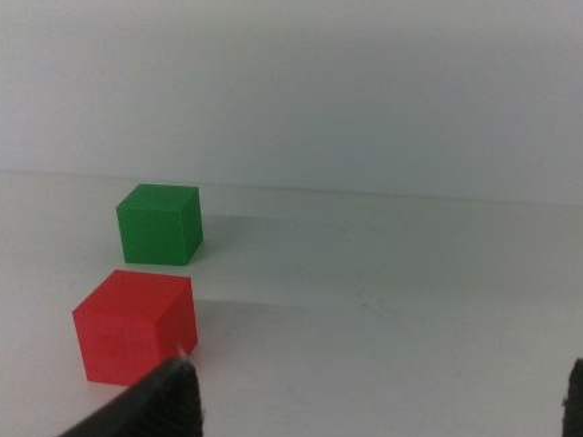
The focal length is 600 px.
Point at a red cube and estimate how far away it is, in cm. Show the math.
Location: (135, 324)
Edge pixels: (78, 333), (194, 318)
Span in the image = √((194 - 78)² + (333 - 318)²) = 117 px
Actual span ≈ 6.8 cm
Distance = focal length × actual span / span in the image = 600 × 6.8 / 117 = 34.9 cm
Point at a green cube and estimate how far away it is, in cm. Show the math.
Location: (159, 221)
Edge pixels: (119, 225), (201, 225)
Span in the image = 201 - 119 = 82 px
Actual span ≈ 6.6 cm
Distance = focal length × actual span / span in the image = 600 × 6.6 / 82 = 48.3 cm
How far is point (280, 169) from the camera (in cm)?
65.0
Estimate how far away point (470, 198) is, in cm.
64.6
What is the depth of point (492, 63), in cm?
58.1
